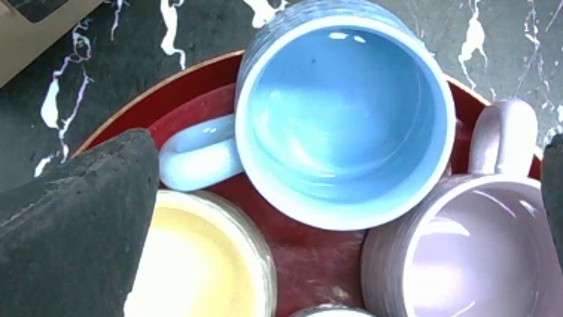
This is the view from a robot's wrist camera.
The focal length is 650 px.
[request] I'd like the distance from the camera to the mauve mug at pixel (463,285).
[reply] Somewhere near 33.3cm.
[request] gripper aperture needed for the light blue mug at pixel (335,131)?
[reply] It measures about 9.1cm.
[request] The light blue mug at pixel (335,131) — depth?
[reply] Close to 33.1cm.
